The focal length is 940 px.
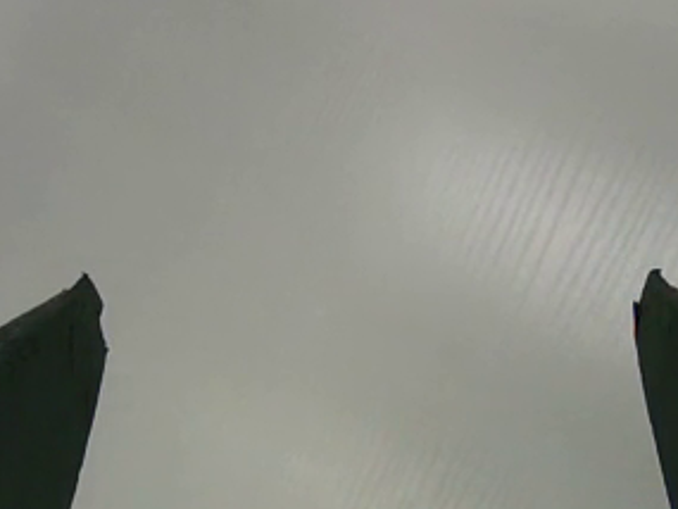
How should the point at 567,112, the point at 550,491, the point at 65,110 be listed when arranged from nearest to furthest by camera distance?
1. the point at 550,491
2. the point at 567,112
3. the point at 65,110

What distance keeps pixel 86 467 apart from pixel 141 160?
0.159m

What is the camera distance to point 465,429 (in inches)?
14.67

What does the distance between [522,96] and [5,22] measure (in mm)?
370

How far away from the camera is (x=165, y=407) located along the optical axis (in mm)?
461

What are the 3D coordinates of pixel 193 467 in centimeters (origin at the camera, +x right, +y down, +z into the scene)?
(-6.6, 9.7, 44.3)

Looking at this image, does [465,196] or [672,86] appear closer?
[672,86]

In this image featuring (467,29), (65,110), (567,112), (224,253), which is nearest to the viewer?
(567,112)

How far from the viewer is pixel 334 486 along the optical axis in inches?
15.77

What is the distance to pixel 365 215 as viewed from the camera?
42.0 cm

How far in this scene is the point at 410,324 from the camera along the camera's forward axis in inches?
15.58

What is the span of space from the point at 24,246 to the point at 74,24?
0.135 metres

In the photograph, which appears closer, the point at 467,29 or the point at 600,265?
the point at 600,265

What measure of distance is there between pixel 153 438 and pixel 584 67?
0.265 meters

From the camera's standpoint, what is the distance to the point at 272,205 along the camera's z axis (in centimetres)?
45.0

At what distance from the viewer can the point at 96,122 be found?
53.3cm

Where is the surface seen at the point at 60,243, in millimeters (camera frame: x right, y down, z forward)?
(-153, -7, 527)

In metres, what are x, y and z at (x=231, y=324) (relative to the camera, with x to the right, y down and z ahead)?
(-0.050, 0.032, 0.448)

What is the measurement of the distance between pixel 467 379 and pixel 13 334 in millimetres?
269

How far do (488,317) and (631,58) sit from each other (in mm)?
119

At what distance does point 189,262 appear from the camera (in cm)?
47.2

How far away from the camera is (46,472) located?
13.0cm
